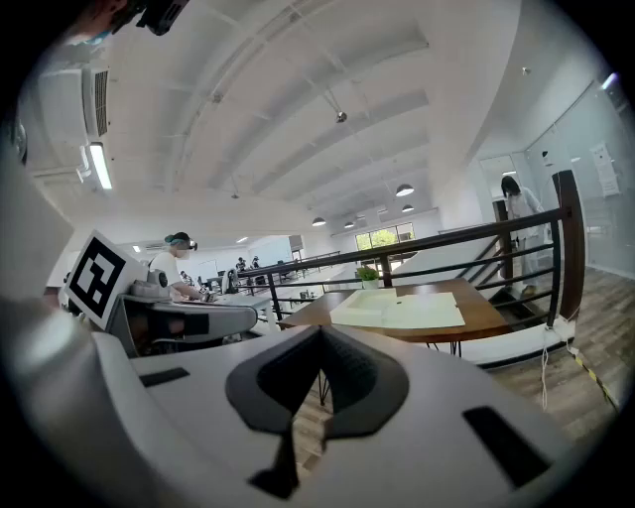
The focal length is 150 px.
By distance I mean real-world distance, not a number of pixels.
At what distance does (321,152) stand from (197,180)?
3.294m

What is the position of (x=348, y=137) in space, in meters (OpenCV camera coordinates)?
(0.668, -2.726, 3.015)

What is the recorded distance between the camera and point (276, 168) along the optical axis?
3.648m

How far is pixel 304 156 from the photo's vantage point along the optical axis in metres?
3.444

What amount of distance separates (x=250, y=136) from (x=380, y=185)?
4.535 meters

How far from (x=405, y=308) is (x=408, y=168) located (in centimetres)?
534.5

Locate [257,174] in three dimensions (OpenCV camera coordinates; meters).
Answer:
(-1.721, -2.141, 3.655)

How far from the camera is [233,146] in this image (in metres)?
2.517

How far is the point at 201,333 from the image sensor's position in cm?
10.7

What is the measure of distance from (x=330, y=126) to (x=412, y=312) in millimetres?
3636

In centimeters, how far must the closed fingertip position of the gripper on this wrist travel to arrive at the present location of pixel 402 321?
57.1

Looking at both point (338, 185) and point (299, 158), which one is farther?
point (338, 185)

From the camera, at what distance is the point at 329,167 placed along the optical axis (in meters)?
4.020

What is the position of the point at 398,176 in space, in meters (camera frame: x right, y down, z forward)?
(2.736, -2.688, 4.607)

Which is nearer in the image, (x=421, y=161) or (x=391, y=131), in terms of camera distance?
(x=391, y=131)

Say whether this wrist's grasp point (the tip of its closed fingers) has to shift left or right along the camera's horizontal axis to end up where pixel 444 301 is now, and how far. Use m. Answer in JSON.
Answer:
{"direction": "right", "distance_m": 0.574}

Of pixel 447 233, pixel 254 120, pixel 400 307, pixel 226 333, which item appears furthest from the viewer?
pixel 254 120

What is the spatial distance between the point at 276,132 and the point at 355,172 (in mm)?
2708

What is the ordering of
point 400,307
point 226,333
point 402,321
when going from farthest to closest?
1. point 400,307
2. point 402,321
3. point 226,333

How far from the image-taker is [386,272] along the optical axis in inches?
42.41

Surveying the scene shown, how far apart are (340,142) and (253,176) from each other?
8.084ft

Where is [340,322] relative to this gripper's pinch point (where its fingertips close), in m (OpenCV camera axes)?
(0.099, 0.268, 0.536)

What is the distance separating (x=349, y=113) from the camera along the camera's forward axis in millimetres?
2404

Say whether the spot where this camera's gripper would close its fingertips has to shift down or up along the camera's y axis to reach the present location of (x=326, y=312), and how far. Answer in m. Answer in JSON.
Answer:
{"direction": "down", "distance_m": 0.291}

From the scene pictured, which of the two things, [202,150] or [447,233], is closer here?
[447,233]

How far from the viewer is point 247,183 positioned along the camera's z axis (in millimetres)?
3869

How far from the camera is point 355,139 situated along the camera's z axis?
309.4cm
